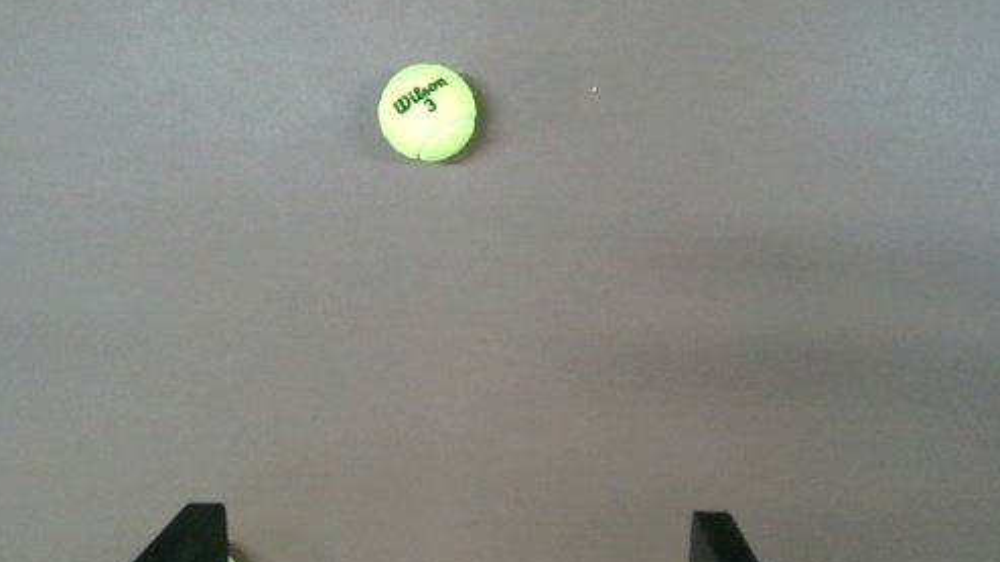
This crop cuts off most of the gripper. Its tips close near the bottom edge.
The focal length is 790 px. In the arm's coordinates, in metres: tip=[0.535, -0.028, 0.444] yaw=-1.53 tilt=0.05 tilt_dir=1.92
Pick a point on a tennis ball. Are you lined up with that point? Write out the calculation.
Tennis ball: at (429, 106)
Spot straight below the gripper: (522, 279)
Error right in the picture ~ -0.060 m
Error up in the picture ~ 0.128 m
Picture right, in the arm's axes = (cos(yaw), sin(yaw)) = (cos(-1.53), sin(-1.53)) = (0.041, -0.999)
Picture up, in the arm's axes = (-sin(yaw), cos(yaw)) = (0.999, 0.041)
Move = error right * picture right + error up * picture up = -0.060 * (0.041, -0.999) + 0.128 * (0.999, 0.041) = (0.125, 0.065) m
Target = tip + move = (0.535, -0.028) + (0.125, 0.065) = (0.660, 0.037) m
Length of the move = sqrt(0.125**2 + 0.065**2) = 0.141 m
Lined up (within 0.02 m)? 0.141 >= 0.02, so no
